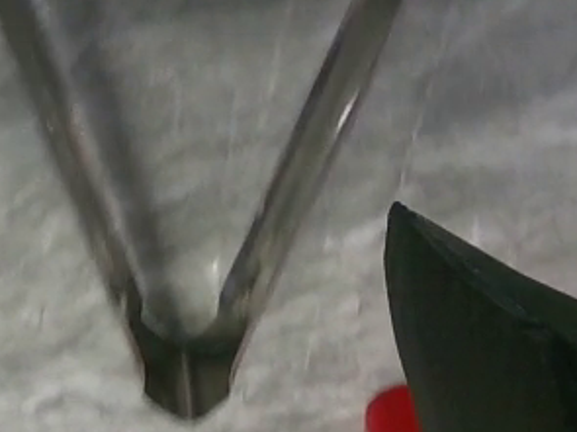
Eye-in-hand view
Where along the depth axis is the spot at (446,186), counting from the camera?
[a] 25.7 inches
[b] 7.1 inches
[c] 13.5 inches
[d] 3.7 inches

[b]

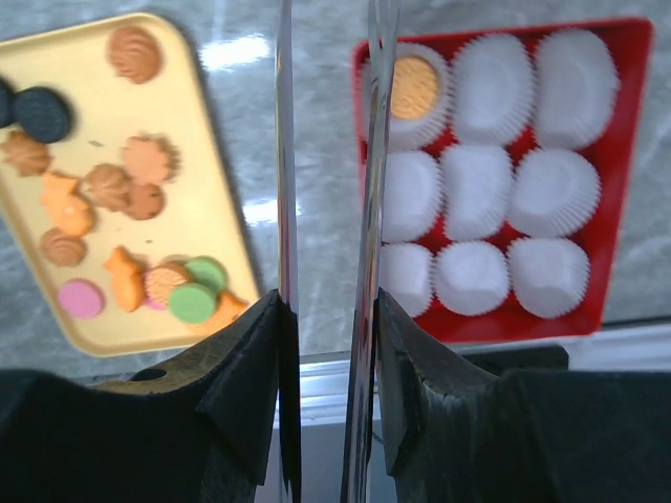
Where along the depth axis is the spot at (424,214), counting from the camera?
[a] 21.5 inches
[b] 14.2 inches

[b]

